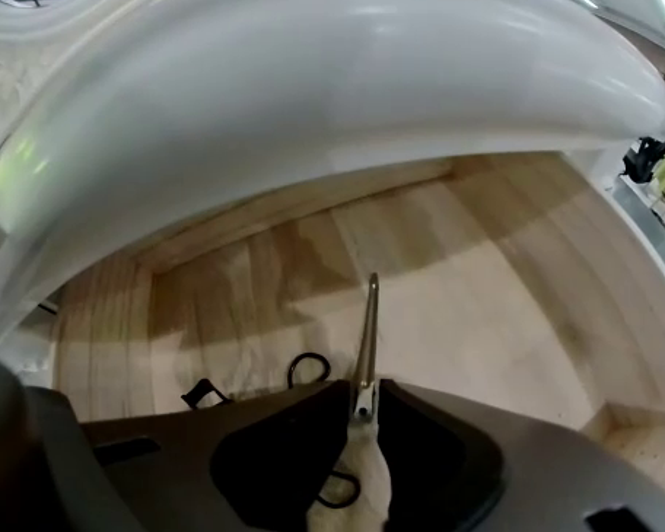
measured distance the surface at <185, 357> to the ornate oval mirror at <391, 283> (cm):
no ornate oval mirror visible
can see the thin metal stick:
yes
